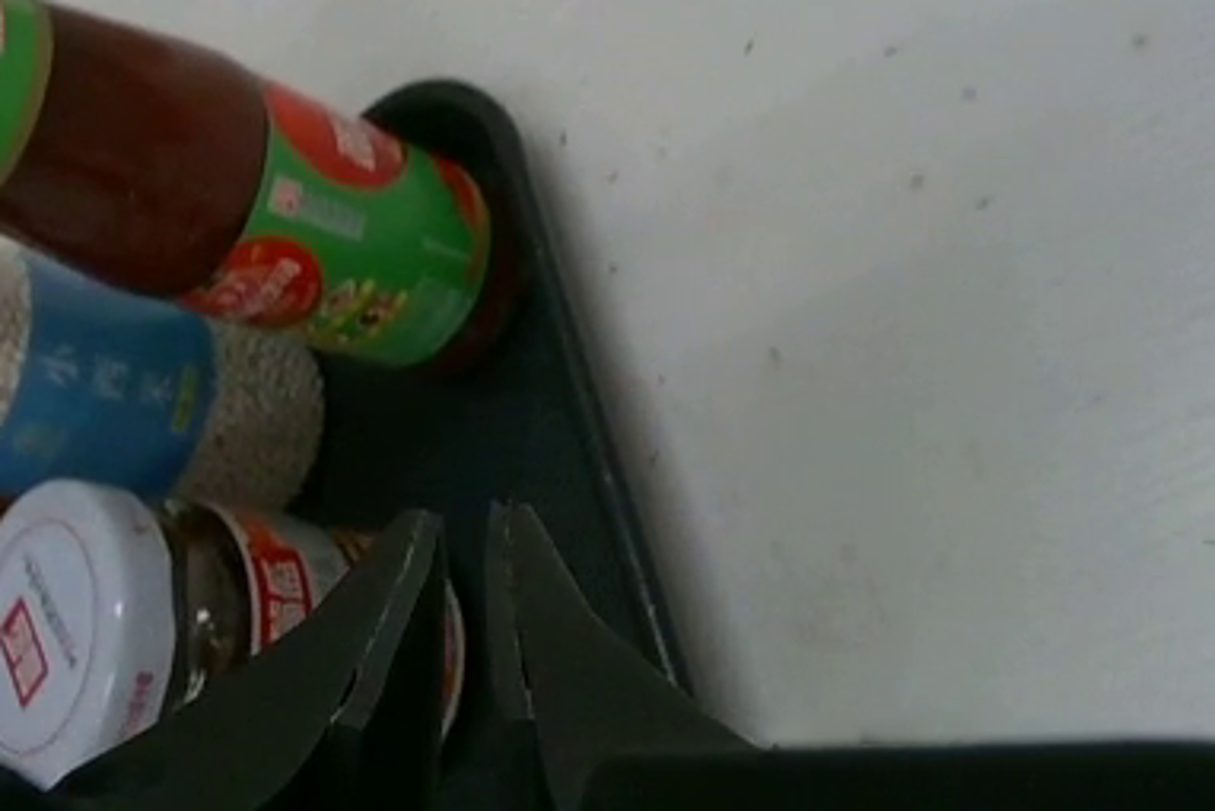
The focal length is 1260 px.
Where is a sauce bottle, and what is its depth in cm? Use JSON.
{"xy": [116, 147], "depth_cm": 22.5}
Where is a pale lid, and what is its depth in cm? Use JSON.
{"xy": [68, 634], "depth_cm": 23.2}
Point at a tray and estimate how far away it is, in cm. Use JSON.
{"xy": [513, 427], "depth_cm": 29.9}
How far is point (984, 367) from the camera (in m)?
0.23
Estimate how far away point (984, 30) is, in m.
0.24
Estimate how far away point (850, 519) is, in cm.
23.8
